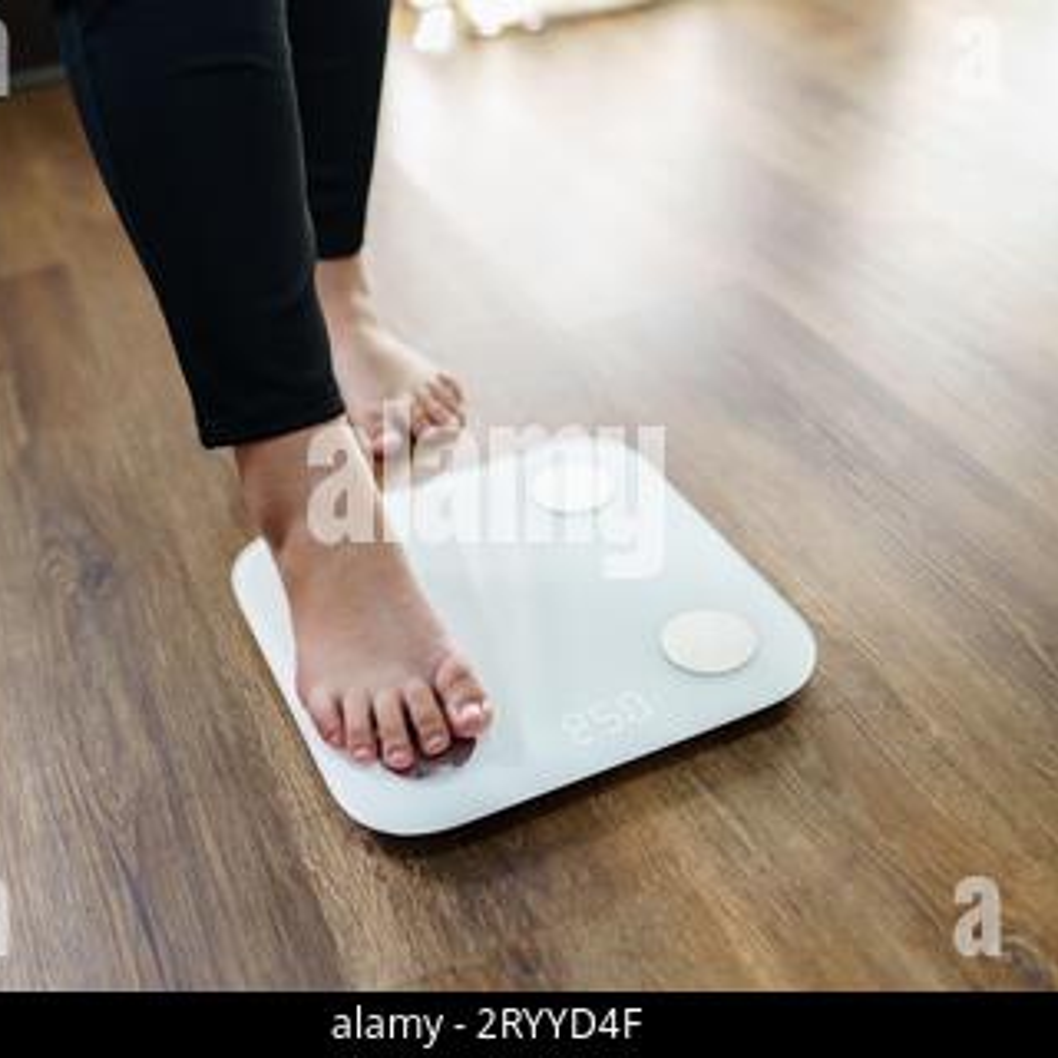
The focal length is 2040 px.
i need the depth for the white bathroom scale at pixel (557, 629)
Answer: Maybe 115.3 cm.
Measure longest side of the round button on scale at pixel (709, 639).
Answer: Approximately 5.3 cm.
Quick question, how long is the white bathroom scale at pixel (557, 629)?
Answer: Maybe 28.2 cm.
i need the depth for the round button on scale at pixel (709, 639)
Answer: The round button on scale at pixel (709, 639) sits about 113.2 cm away.
